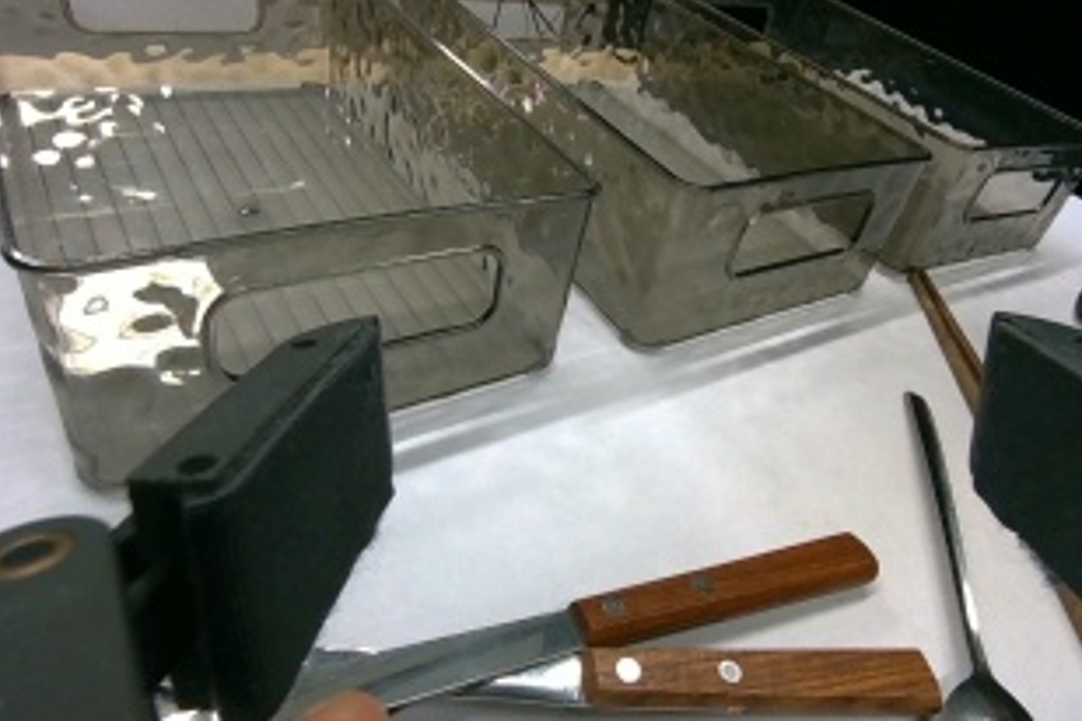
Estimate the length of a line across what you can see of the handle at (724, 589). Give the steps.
Physical size ≈ 1.5 cm
Edge pixels: (718, 564), (732, 618)
Size in the image = √((732 − 718)² + (618 − 564)²) = 56 px
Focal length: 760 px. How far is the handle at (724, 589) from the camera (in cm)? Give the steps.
Distance = focal length × physical size / size in the image = 760 × 1.5 / 56 = 20.4 cm
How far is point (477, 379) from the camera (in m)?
0.264
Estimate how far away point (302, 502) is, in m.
0.069
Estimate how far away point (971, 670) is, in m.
0.220
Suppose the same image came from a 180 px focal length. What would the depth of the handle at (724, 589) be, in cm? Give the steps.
Distance = focal length × physical size / size in the image = 180 × 1.5 / 56 = 4.8 cm
